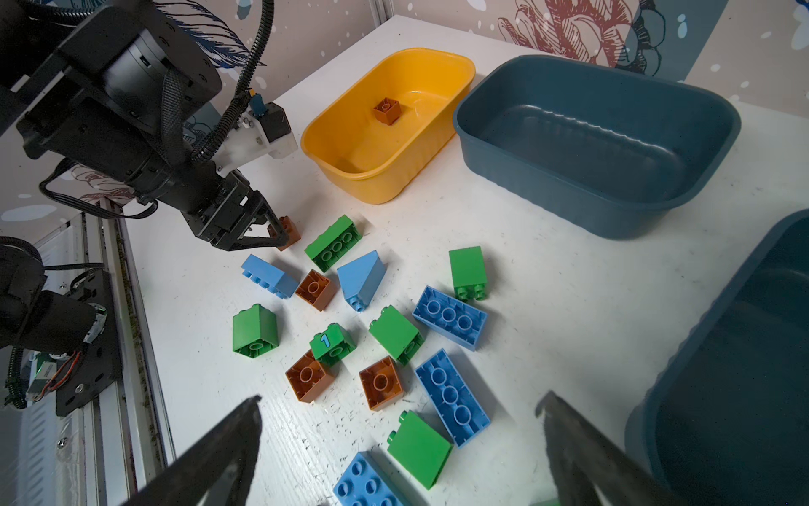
What distance is the green lego located at (419,448) from the robot's fingertips?
=> 14.8 centimetres.
Check the distance from my fingertips to the yellow plastic tub located at (369,157).
=> 38.9 centimetres.
To grab the green brick located at (254,322), do I steer left or right?
=> Left.
Still short of the green brick located at (254,322) after the jaws advance 10 centimetres straight ahead?
=> Yes.
